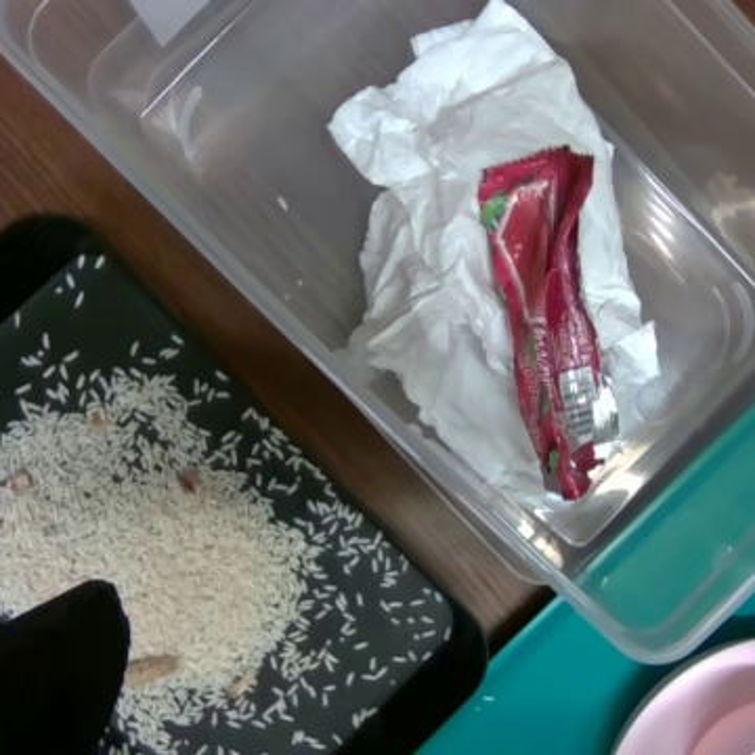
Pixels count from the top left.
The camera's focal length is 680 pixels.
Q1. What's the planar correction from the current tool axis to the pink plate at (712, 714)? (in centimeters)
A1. right: 12.6 centimeters / down: 22.2 centimeters

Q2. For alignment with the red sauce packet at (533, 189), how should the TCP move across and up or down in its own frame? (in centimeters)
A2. right: 3.1 centimeters / up: 2.0 centimeters

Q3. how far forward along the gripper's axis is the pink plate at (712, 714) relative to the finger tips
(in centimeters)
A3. 15.6 centimeters

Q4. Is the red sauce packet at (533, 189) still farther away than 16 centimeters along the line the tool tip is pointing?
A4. yes

